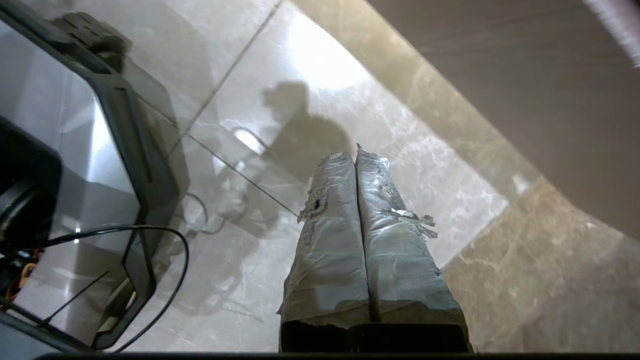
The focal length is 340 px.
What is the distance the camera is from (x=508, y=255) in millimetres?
584

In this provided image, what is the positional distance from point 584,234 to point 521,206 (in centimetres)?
13.7

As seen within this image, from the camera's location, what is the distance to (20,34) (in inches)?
12.94

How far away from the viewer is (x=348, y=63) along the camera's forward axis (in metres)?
0.564

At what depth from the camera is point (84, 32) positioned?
447mm

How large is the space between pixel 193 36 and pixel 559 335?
69.1cm

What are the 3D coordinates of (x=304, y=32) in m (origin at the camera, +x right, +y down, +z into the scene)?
(-0.025, -0.240, 0.549)

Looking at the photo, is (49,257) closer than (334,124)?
Yes

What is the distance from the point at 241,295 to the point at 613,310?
0.612 metres

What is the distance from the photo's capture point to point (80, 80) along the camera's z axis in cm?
34.3

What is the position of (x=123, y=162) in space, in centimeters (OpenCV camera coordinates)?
(-21.9, -2.0, 37.6)

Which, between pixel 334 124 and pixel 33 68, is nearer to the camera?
pixel 33 68

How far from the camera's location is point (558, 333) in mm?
433

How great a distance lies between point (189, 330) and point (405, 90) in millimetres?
673

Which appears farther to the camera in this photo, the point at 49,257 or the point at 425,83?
the point at 425,83

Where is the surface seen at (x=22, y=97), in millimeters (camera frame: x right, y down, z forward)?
(-305, -85, 346)

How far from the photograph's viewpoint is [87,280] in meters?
0.405

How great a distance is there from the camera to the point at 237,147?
608mm

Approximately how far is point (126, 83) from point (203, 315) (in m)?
0.520

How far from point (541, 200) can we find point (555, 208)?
3.5 cm

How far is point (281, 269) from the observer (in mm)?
689
